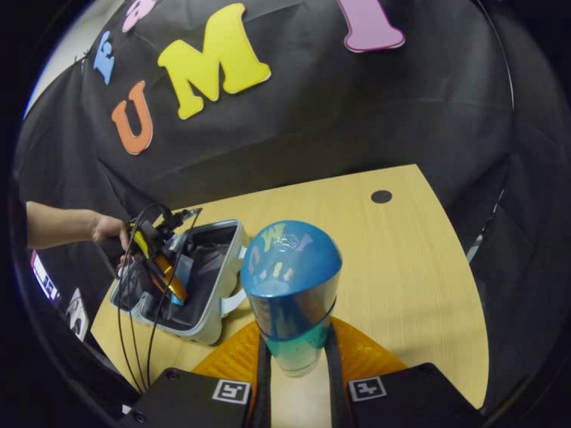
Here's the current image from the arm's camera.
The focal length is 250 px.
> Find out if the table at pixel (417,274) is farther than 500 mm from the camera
no
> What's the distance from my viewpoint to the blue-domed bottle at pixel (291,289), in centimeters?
approx. 7.3 cm
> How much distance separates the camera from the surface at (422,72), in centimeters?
approx. 50.6 cm
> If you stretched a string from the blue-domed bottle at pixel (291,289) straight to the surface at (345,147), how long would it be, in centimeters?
approx. 71.3 cm
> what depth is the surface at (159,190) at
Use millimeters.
approx. 926 mm
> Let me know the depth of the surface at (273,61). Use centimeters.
approx. 56.4 cm
